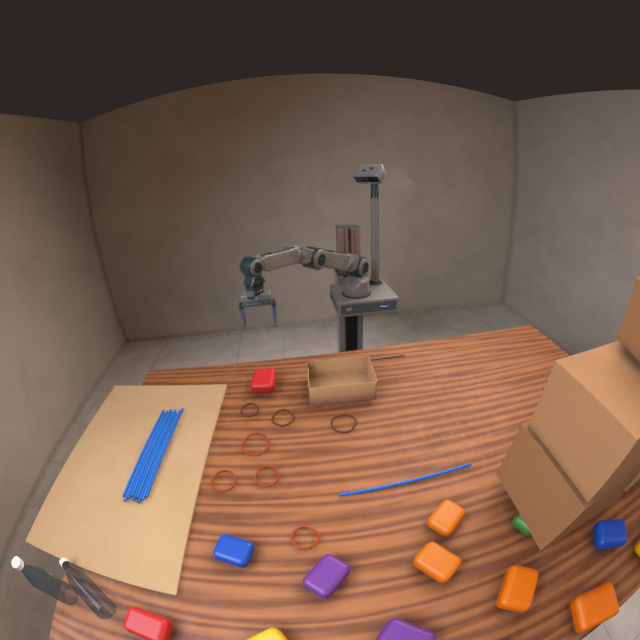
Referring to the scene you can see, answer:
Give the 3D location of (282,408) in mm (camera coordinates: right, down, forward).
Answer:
(-145, 342, 1142)

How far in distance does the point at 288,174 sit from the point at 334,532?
2772mm

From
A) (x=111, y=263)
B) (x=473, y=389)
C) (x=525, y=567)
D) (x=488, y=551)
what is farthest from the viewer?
(x=111, y=263)

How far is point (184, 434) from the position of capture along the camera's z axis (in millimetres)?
1006

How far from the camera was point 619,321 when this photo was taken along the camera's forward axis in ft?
5.723

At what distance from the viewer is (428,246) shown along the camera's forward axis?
312.6cm

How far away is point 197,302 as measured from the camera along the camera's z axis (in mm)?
3088

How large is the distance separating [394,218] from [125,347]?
3335mm

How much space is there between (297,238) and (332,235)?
34.9cm

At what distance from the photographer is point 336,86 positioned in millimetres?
2287

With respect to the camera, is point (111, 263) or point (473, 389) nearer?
point (473, 389)

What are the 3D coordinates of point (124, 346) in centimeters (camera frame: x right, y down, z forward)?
(-231.2, 31.3, 310.1)

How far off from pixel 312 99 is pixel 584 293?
3166 mm

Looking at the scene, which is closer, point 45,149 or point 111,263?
point 45,149

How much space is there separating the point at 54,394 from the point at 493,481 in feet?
9.588

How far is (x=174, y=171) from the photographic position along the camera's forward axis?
8.070 feet

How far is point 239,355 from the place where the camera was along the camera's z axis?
2.856 m

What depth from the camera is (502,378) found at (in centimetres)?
118.1

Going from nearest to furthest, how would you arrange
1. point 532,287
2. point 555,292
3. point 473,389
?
1. point 473,389
2. point 555,292
3. point 532,287

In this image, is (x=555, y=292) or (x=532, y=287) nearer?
(x=555, y=292)

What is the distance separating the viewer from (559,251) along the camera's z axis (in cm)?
241.7

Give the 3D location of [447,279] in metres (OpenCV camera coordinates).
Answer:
(1.485, -0.472, 3.332)

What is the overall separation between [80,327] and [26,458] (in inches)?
53.96
